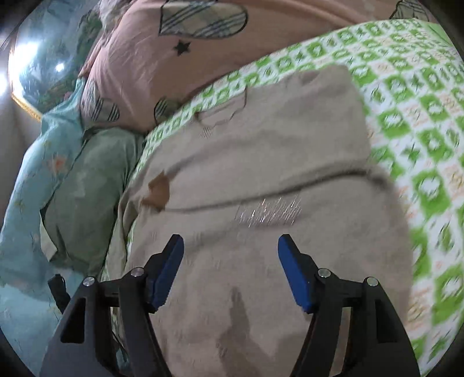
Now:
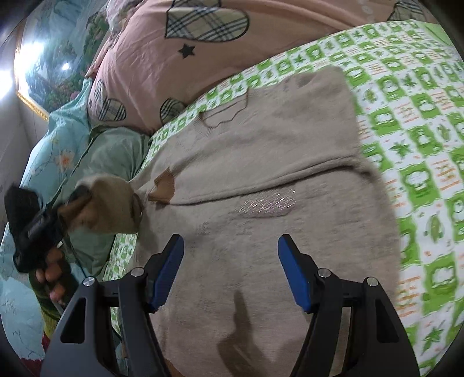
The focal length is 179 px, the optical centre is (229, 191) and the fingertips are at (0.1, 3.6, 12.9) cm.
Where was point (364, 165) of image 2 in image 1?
[376, 171]
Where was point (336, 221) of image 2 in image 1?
[346, 232]
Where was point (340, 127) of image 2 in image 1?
[348, 130]
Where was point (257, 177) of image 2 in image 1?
[259, 182]
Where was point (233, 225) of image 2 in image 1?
[234, 233]
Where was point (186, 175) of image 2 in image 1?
[181, 179]
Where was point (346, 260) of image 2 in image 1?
[357, 273]
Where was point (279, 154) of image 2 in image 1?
[282, 157]
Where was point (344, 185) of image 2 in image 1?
[355, 193]
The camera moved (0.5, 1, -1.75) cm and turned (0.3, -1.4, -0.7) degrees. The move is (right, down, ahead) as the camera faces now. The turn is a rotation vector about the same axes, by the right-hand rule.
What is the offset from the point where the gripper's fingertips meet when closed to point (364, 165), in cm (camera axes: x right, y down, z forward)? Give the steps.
Same point in image 1: (376, 171)
Lens distortion: too large to triangulate
Depth ~ 13.8 cm
Right of the camera ~ 13.3 cm
Down from the camera ~ -2.6 cm
From the fingertips = (right, down, depth) - fingertips = (13.3, -2.6, 13.8) - (0.1, 3.6, 12.9) = (13.2, -6.2, 0.9) cm
Is that point where the fingertips would close? no
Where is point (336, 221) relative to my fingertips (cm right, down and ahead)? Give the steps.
Same point in image 1: (346, 232)
Lens distortion: too large to triangulate
Depth ~ 14.4 cm
Right of the camera ~ 10.0 cm
Down from the camera ~ 2.8 cm
From the fingertips = (right, down, depth) - fingertips = (10.0, 2.8, 14.4) - (0.1, 3.6, 12.9) = (9.9, -0.8, 1.5) cm
Is that point where the fingertips would close? no
